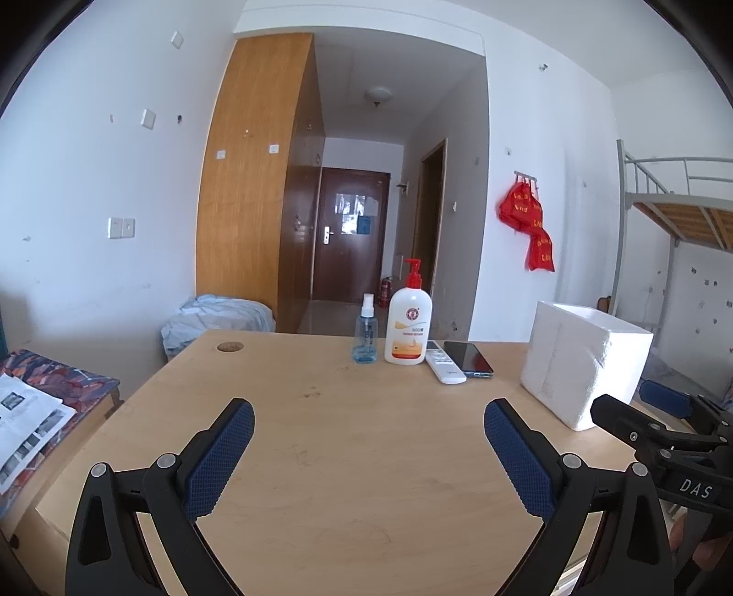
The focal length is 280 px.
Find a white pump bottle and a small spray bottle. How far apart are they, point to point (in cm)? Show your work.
White pump bottle: at (409, 326), depth ≈ 50.9 cm
Small spray bottle: at (365, 330), depth ≈ 51.5 cm
Gap in the image plane ≈ 7.9 cm
Depth gap = 51.5 - 50.9 = 0.6 cm
Distance = √(gap in the image plane² + depth gap²) = √(7.9² + 0.6²) = 7.9 cm
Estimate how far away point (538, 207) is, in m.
1.518
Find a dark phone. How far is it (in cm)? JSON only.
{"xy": [467, 360], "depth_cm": 54.1}
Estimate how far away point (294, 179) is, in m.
1.844
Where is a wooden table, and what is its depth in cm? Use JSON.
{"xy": [358, 440], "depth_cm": 31.4}
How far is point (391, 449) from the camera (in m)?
0.302
